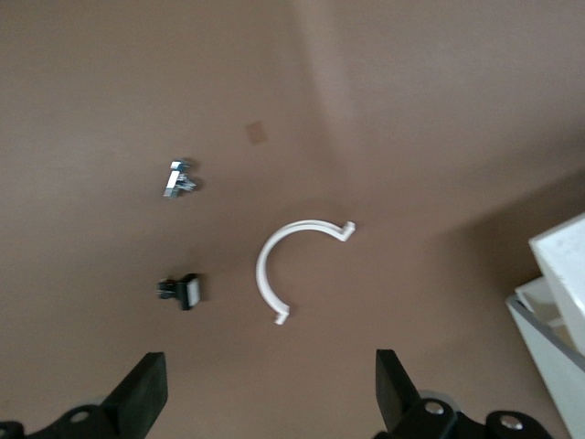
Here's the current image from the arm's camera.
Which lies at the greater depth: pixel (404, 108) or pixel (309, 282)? pixel (309, 282)
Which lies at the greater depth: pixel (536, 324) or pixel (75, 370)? pixel (75, 370)
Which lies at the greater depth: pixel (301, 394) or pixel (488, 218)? pixel (301, 394)
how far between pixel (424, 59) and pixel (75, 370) about 0.763 m
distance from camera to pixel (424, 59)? about 0.471 m
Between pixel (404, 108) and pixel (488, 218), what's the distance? about 0.209 m
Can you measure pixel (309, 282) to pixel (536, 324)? about 0.329 m
